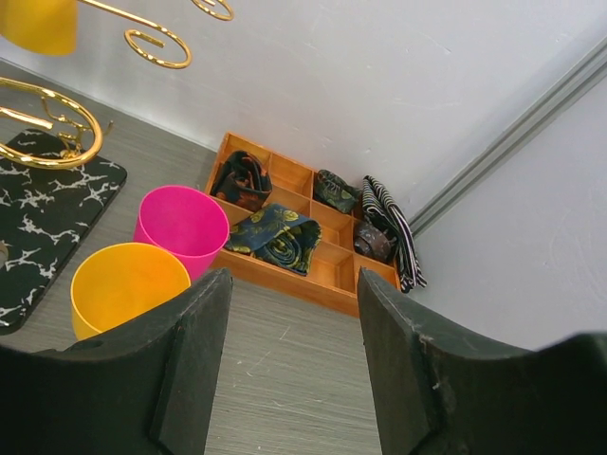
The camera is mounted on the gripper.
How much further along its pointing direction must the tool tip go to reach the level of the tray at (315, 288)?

20.1 cm.

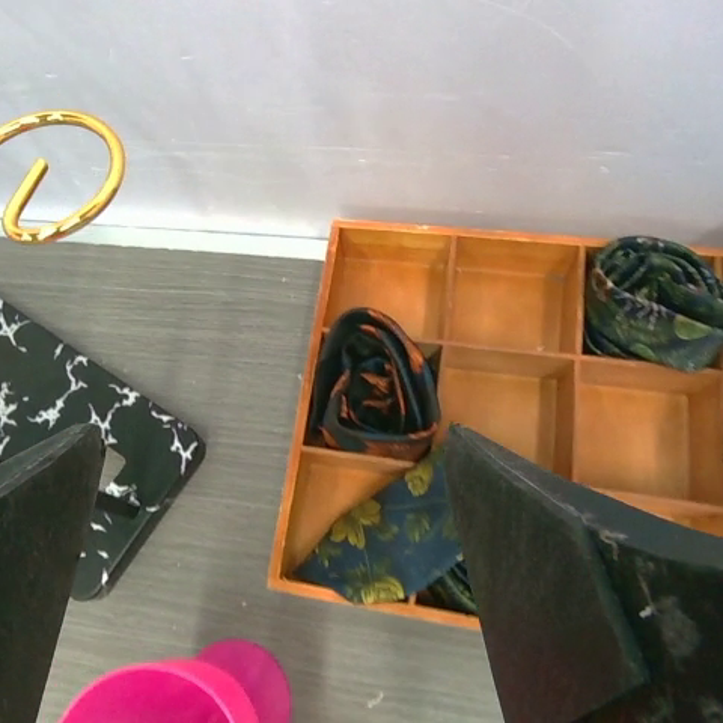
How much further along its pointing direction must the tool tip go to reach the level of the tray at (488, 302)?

24.0 cm.

